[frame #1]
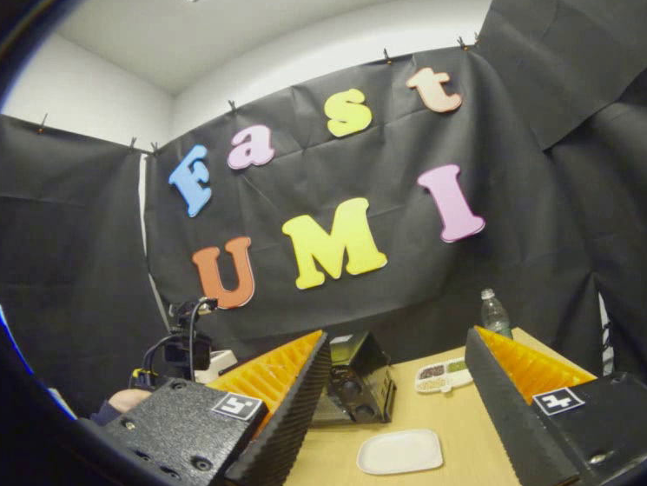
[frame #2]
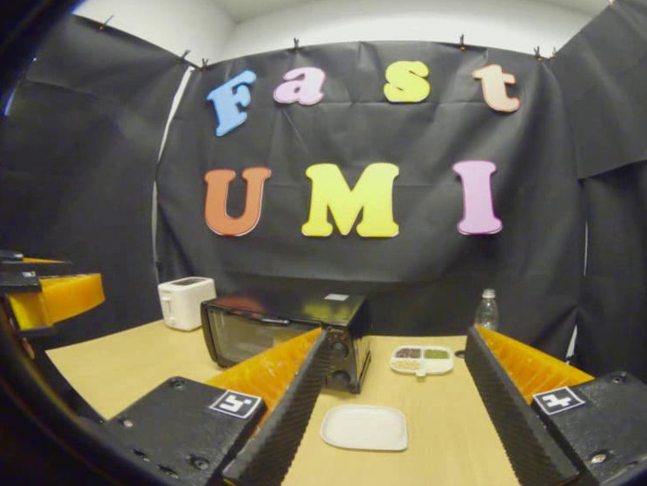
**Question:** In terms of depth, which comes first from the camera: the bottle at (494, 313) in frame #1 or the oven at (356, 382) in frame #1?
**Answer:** The oven

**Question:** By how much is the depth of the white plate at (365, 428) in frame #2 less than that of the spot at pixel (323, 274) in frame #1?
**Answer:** 26.6in

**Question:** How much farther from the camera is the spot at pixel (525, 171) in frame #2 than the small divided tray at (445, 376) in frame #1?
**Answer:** 11.1in

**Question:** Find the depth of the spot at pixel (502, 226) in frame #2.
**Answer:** About 34.1in

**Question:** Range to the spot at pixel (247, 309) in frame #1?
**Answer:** About 44.0in

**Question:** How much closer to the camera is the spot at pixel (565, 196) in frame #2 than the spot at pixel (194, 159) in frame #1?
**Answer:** 21.3in

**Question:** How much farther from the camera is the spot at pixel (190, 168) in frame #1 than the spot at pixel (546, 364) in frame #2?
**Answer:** 49.0in

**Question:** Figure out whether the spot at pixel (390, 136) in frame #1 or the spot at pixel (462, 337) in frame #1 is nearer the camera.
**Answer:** The spot at pixel (462, 337) in frame #1

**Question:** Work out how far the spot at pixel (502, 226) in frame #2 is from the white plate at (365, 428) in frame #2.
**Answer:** About 34.6in

